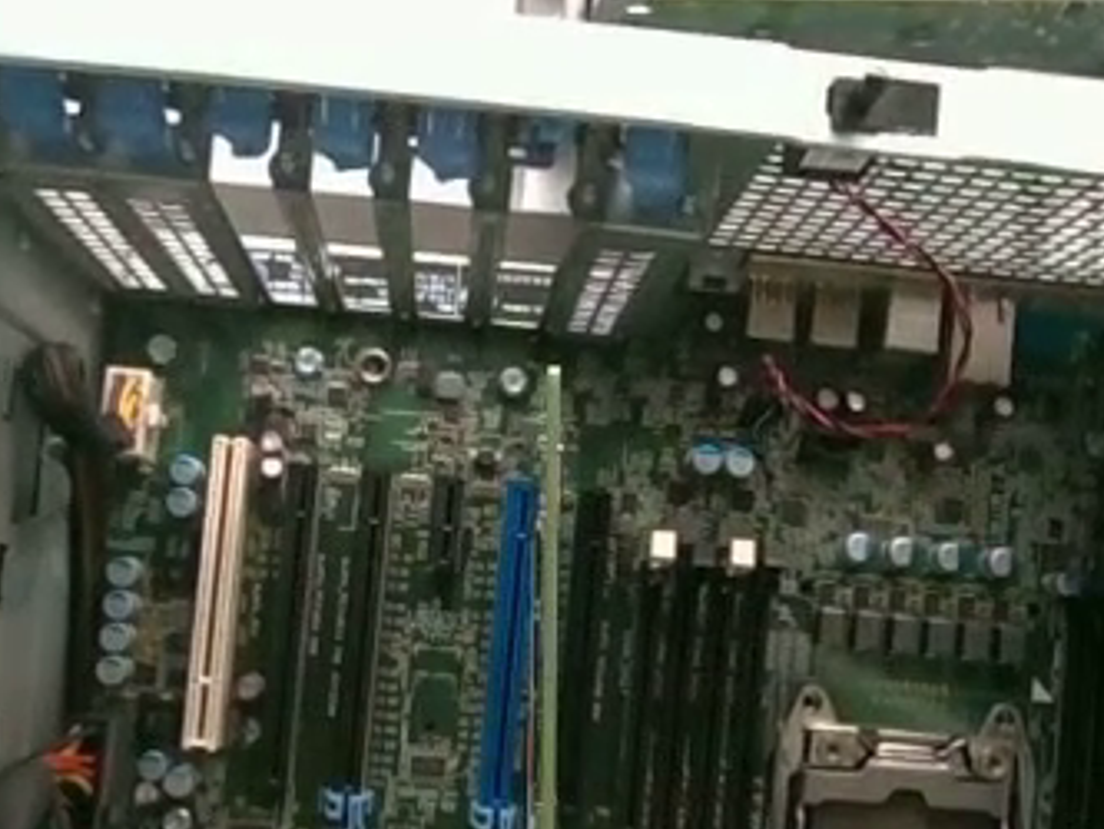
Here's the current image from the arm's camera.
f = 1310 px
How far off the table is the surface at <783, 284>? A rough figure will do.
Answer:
Roughly 25 millimetres.
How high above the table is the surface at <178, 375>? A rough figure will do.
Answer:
Roughly 0 millimetres.
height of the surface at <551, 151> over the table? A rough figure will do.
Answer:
Roughly 118 millimetres.
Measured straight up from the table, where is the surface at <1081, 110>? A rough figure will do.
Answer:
Roughly 158 millimetres.
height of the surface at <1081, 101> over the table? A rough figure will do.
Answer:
Roughly 158 millimetres.
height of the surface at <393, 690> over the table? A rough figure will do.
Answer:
Roughly 0 millimetres.
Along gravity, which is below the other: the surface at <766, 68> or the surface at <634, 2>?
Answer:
The surface at <634, 2>.
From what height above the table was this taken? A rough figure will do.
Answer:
Roughly 370 millimetres.
